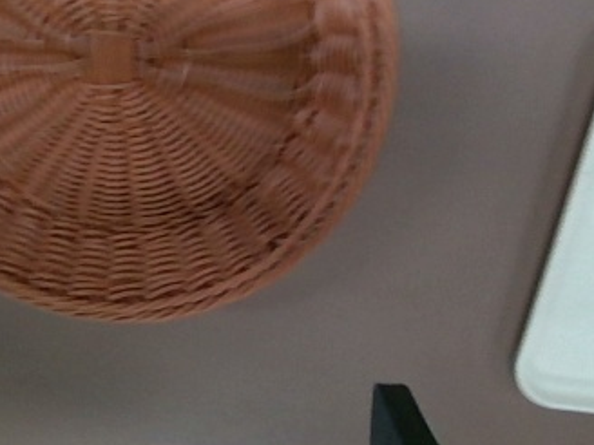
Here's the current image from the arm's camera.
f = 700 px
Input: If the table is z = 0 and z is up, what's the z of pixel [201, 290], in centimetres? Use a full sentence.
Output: Pixel [201, 290] is 4.9cm above the table.
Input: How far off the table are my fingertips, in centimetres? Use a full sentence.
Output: The tool tip's height over the table is 26.5cm.
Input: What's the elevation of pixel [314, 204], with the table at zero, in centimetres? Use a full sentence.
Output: Pixel [314, 204] is 5.0cm above the table.
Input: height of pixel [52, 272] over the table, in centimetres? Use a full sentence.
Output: Relative to the table, the height of pixel [52, 272] is 3.9cm.
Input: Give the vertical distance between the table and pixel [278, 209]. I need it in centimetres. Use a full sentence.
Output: Relative to the table, the height of pixel [278, 209] is 3.2cm.
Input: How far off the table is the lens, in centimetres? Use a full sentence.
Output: The lens's height over the table is 39.9cm.
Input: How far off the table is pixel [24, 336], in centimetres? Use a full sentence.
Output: Pixel [24, 336] is 0.0cm above the table.
